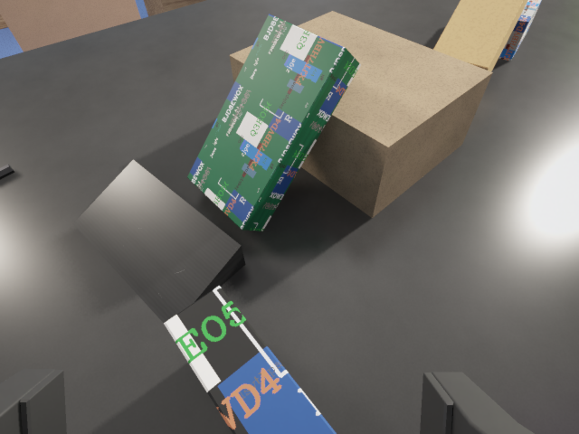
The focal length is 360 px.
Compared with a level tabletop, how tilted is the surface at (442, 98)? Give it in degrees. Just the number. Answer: 0
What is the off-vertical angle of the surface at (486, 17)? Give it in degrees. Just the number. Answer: 66
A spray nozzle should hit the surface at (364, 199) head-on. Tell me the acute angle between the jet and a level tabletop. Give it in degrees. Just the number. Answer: 0
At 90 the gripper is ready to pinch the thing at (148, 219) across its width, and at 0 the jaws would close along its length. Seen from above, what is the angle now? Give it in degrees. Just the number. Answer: 42
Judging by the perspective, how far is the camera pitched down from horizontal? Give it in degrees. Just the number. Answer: 50
